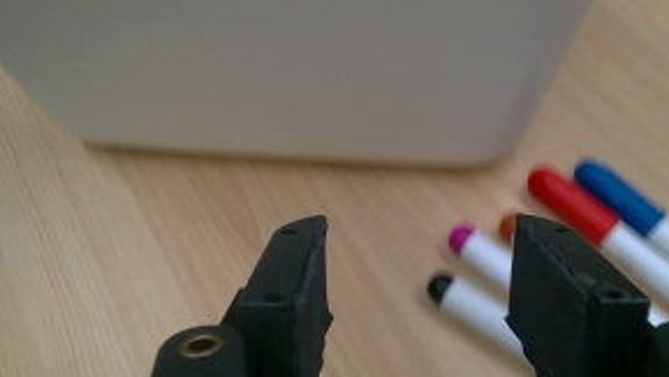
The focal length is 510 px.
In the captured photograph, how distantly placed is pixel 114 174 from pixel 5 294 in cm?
7.2

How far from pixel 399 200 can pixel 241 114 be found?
3.35 inches

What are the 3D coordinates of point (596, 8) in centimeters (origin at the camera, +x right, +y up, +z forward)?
(17.3, 11.9, 32.5)

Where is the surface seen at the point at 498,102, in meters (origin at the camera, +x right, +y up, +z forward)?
(0.070, 0.036, 0.211)

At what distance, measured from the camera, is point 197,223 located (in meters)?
0.25

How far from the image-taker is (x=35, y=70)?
21.7cm

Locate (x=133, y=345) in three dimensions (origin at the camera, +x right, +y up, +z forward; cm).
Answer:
(-8.4, -6.7, 21.6)

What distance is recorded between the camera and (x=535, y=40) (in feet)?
0.60

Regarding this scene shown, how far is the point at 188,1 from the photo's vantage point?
0.18m

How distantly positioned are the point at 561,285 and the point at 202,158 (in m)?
0.22

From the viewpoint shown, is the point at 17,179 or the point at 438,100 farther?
the point at 17,179

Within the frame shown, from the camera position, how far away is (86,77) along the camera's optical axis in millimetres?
217

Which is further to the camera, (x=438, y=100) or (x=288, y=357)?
(x=438, y=100)

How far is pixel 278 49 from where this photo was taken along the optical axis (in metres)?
0.19

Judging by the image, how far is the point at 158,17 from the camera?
0.18 m

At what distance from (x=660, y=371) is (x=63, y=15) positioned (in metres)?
0.21

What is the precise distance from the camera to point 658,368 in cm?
6.0

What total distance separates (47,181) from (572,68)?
29.5cm

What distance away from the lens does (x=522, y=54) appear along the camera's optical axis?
0.615ft

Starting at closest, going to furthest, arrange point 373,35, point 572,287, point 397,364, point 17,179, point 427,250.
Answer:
point 572,287 → point 373,35 → point 397,364 → point 427,250 → point 17,179

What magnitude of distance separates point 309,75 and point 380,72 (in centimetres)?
2.8

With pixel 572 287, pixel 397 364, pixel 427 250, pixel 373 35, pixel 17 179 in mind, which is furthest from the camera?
pixel 17 179

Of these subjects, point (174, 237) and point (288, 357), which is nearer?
point (288, 357)
